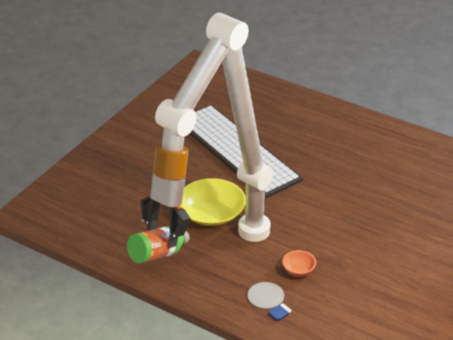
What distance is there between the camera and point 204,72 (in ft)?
7.770

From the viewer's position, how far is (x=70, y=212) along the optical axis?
2.906 meters

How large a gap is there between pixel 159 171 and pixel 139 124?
2.666 ft

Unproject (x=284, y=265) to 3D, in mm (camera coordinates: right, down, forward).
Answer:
(143, 235, 2700)

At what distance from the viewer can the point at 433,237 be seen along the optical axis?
2.825 meters

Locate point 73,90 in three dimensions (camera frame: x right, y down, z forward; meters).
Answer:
(-0.664, -0.347, 4.753)

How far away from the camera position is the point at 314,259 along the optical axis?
8.909 feet

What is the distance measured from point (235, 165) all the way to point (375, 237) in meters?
0.458

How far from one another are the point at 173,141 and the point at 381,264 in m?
0.679

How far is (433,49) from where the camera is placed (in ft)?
16.443

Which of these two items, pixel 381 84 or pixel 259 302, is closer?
pixel 259 302

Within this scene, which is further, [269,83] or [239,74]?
[269,83]

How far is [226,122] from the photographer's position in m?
3.199

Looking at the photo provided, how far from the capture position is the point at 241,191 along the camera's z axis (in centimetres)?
290.2

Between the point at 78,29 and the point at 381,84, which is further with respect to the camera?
the point at 78,29

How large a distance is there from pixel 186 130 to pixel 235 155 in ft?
2.204

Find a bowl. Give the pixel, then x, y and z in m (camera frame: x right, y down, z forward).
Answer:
[299,263], at (0.182, 0.234, 2.743)

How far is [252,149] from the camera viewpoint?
8.595 ft
